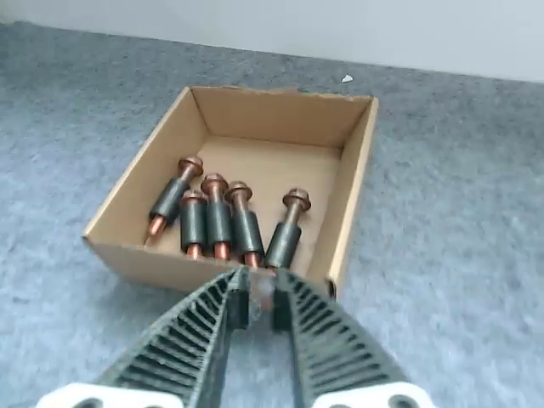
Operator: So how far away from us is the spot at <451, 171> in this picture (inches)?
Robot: 11.2 inches
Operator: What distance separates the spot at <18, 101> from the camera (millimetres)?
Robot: 427 millimetres
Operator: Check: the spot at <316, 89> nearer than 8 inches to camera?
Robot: No
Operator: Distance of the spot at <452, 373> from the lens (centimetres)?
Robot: 20.0 centimetres
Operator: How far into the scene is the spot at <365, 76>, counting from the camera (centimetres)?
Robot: 36.9 centimetres
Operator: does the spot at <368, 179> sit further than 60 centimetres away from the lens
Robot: No
